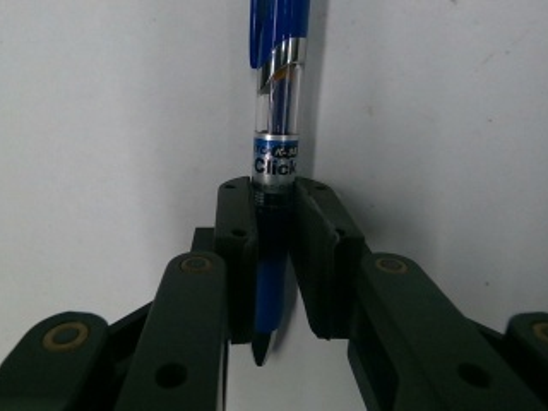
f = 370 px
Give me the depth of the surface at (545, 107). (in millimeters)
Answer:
86
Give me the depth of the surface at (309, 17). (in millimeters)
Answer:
87
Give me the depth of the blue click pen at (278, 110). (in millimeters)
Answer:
84
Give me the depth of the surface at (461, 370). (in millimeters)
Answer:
54
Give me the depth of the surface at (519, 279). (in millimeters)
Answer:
99
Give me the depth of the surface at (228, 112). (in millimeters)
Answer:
106
